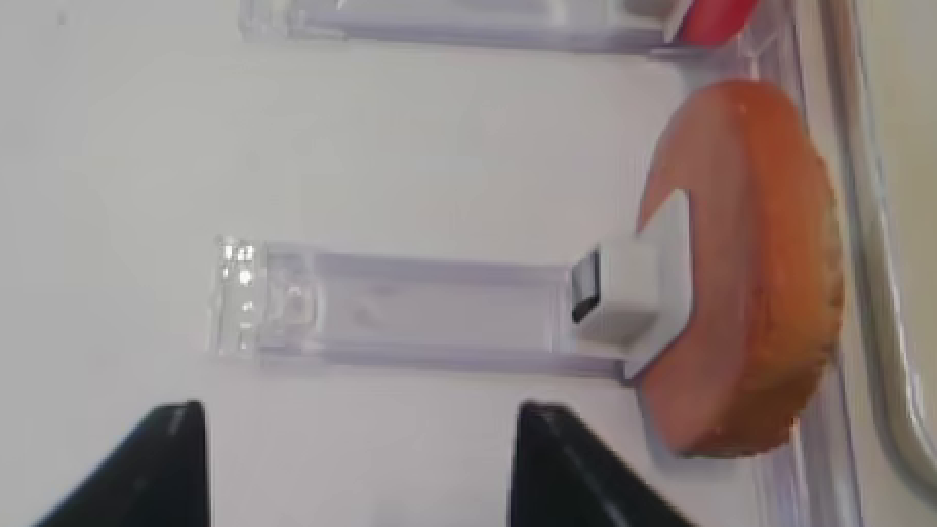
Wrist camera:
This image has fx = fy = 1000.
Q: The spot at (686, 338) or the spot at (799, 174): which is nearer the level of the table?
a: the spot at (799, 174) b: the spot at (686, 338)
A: b
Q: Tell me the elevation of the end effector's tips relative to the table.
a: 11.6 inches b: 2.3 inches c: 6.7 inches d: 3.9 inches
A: c
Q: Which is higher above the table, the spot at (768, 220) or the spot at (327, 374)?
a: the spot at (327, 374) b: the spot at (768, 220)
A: b
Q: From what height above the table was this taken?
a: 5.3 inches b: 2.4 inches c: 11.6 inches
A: c
